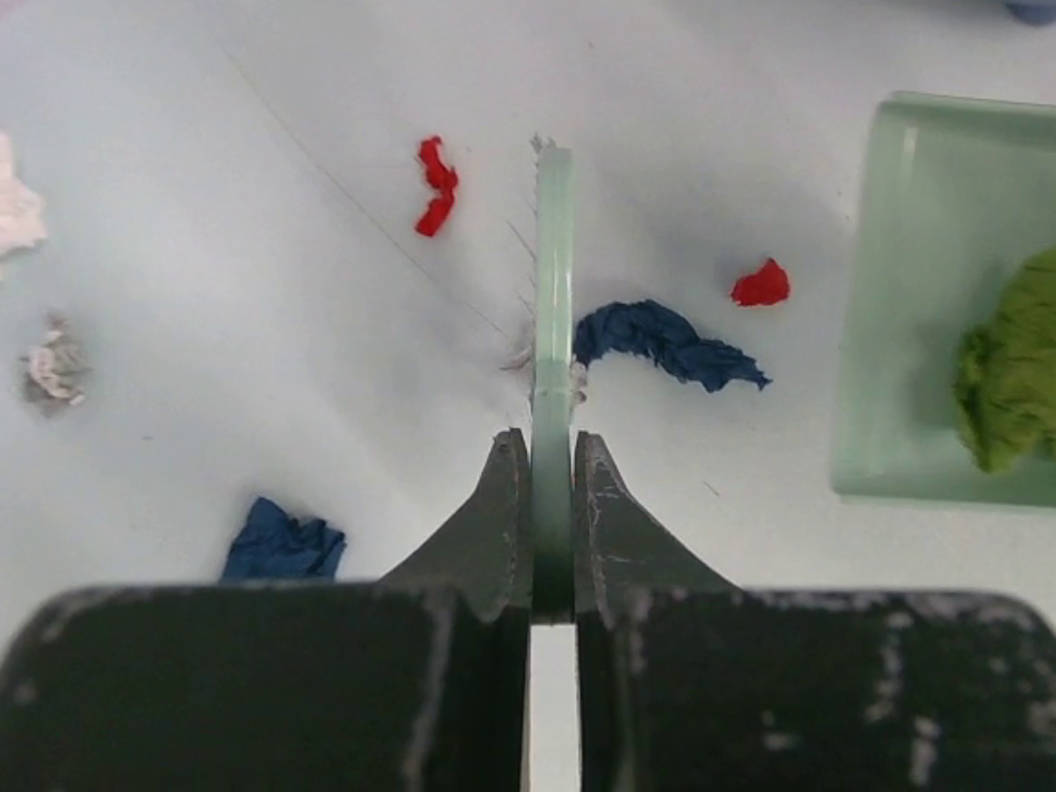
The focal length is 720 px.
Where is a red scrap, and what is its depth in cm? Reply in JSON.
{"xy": [764, 288], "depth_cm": 38.8}
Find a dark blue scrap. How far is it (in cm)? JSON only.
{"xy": [277, 545], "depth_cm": 37.9}
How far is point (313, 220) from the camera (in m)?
0.40
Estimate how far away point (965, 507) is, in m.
0.38
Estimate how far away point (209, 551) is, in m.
0.39
